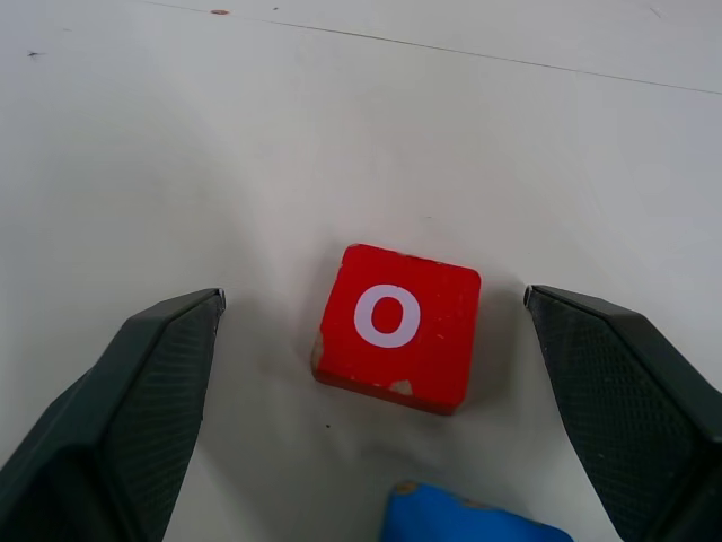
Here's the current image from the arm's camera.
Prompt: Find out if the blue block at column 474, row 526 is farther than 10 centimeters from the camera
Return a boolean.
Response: false

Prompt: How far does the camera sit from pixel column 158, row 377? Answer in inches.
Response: 2.7 inches

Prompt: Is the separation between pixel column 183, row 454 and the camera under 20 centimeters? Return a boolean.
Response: true

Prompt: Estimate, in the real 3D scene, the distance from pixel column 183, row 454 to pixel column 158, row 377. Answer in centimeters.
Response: 1.7 centimeters

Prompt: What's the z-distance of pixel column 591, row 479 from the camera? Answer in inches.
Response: 3.0 inches

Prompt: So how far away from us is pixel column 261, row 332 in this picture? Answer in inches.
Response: 4.1 inches

